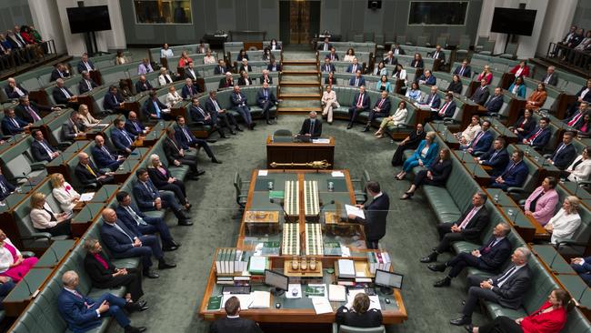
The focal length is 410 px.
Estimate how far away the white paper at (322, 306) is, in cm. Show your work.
Edge pixels: (311, 298), (333, 311)
Actual size ≈ 27.3 cm
Size in pixels = √((333 - 311)² + (311 - 298)²) = 26 px
Distance = focal length × actual size / size in pixels = 410 × 27.3 / 26 = 430.5 cm
